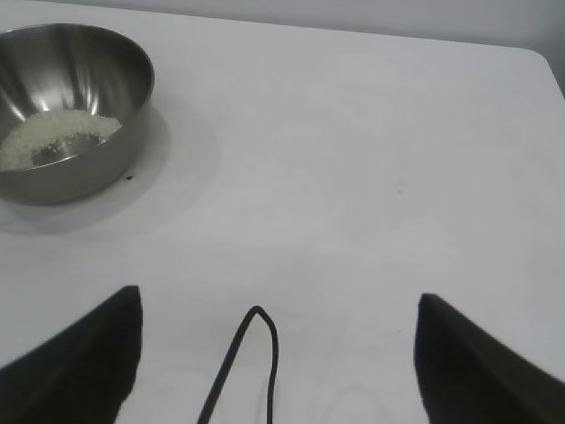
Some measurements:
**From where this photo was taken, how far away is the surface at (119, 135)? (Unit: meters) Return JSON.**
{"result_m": 0.383}

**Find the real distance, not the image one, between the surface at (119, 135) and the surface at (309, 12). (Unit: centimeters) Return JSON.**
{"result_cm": 43.9}

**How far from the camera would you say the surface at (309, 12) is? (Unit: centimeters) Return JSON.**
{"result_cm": 70.3}

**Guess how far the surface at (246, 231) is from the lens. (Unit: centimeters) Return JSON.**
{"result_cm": 41.6}

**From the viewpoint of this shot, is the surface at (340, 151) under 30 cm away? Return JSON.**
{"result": false}

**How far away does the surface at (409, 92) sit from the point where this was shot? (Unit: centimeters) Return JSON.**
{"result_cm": 56.2}

